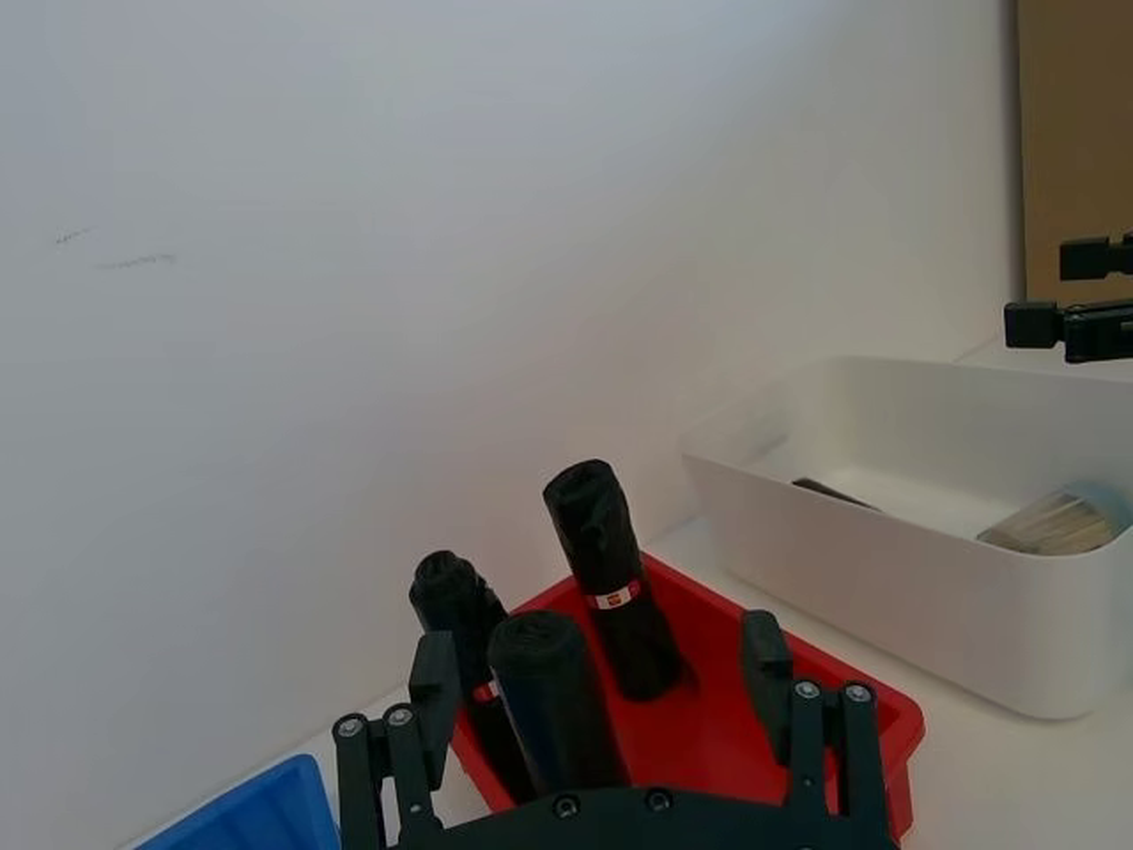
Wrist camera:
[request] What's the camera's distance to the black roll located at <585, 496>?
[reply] Maybe 39.3 centimeters.
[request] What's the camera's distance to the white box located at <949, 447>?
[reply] Maybe 54.3 centimeters.
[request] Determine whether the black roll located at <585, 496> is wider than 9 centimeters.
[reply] No.
